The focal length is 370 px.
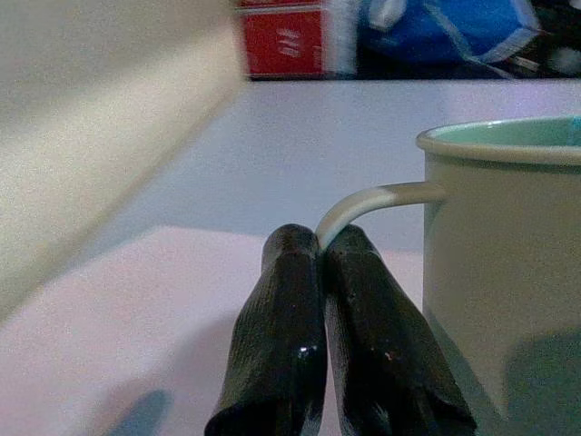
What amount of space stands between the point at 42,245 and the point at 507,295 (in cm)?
33.9

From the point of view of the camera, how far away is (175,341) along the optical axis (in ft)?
0.684

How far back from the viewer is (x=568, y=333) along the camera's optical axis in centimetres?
7.9

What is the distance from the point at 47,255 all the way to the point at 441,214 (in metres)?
0.328

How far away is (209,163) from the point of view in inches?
15.37

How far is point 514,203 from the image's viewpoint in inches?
3.09

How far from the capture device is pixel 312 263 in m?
0.076

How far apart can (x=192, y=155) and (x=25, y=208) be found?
0.166 metres

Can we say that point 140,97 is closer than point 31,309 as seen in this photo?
No

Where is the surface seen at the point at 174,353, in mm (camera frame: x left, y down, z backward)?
(63, 76, -203)

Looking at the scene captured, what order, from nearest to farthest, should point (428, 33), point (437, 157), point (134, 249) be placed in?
point (437, 157) < point (134, 249) < point (428, 33)

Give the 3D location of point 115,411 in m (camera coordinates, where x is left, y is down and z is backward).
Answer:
(0.085, 0.096, -0.179)

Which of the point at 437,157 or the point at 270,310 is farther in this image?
the point at 437,157

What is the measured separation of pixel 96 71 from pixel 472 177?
37.1 cm

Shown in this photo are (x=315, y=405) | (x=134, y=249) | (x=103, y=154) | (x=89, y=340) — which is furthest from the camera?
(x=103, y=154)

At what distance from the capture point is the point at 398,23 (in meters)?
0.599

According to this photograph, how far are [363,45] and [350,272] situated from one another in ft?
2.124

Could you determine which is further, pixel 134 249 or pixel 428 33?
pixel 428 33

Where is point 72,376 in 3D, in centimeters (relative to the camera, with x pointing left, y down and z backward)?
(11.6, 8.6, -19.6)

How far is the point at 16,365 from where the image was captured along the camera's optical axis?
0.673ft

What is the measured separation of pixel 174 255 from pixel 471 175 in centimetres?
22.9

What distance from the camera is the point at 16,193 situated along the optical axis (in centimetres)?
28.3

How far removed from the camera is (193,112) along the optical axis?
522 mm
